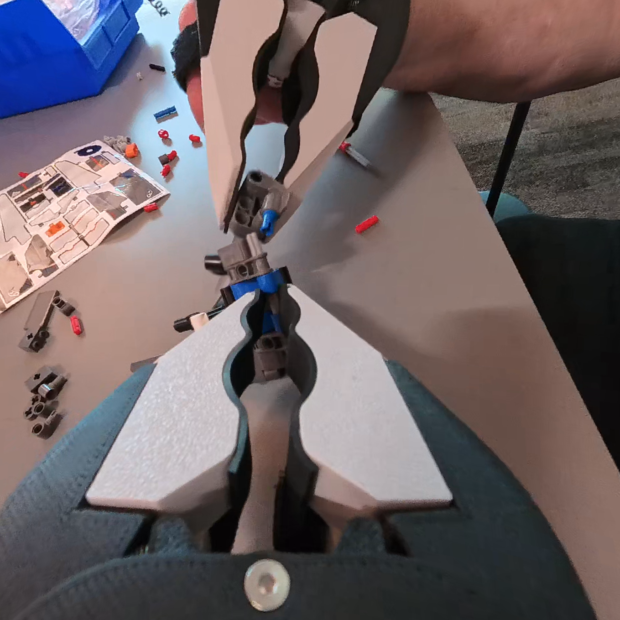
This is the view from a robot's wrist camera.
How much distance separates the camera from the spot at (293,401)? Reply in plain English.
The camera depth at the spot at (293,401) is 0.182 m.
Find the distance between the spot at (242,74) and the spot at (57,90). Reply in plain English.
Between the spot at (242,74) and the spot at (57,90), the distance is 0.439 m.
From this vantage point, how far off is the spot at (242,74)? Reply in plain English.
In camera coordinates, the spot at (242,74) has a depth of 0.150 m.
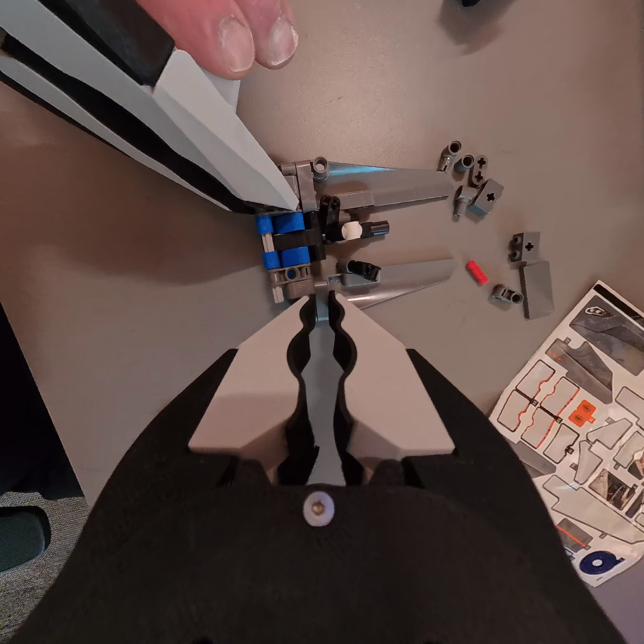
How much distance separates the camera from the spot at (374,233)? Reply in plain English.
The camera depth at the spot at (374,233) is 0.147 m.
Find the distance between the spot at (374,233) and the spot at (552,236). Reply in plain English.
Between the spot at (374,233) and the spot at (552,236), the distance is 0.109 m.
From this vantage point, how far off is the spot at (552,236)? Reply in plain English.
In camera coordinates, the spot at (552,236) has a depth of 0.161 m.
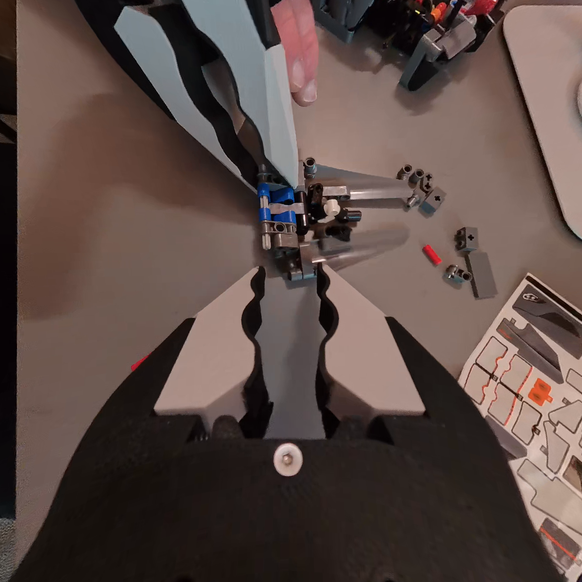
How much distance separates the camera from the spot at (218,578)? Reply in plain English.
The camera depth at the spot at (218,578) is 0.036 m.
Find the distance between the spot at (368,460) and the spot at (456,349). Reply in plain English.
Between the spot at (368,460) and the spot at (456,349), the distance is 0.155 m.
From this vantage point, how far off is the spot at (445,291)? Reply in plain English.
In camera coordinates, the spot at (445,291) has a depth of 0.175 m.
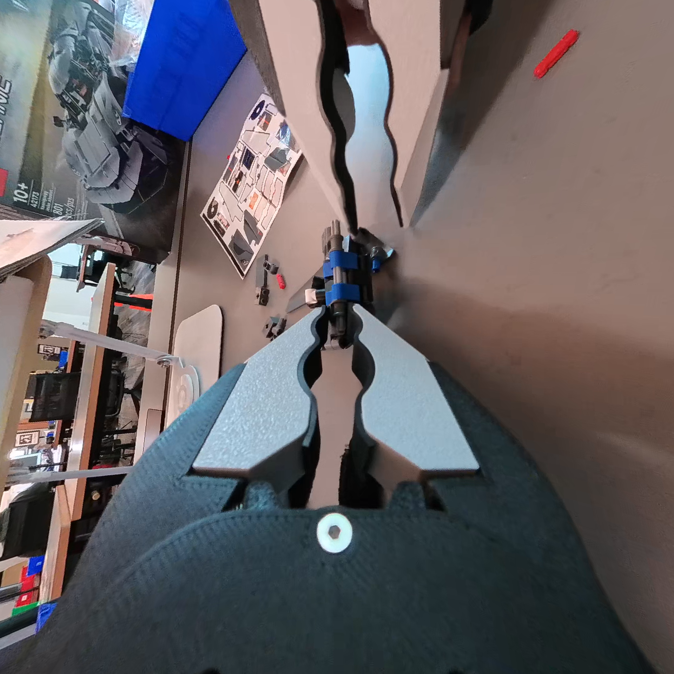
How much distance separates the camera from the spot at (476,13)? Reply in plain English.
The camera depth at the spot at (476,13) is 0.124 m.
Find the distance between the spot at (36,496) and the spot at (316,412). Reply in plain English.
Between the spot at (36,496) and the spot at (316,412), the distance is 3.585 m.
From this vantage point, how far off is the spot at (598,400)? Reply in plain English.
In camera coordinates, the spot at (598,400) has a depth of 0.097 m.
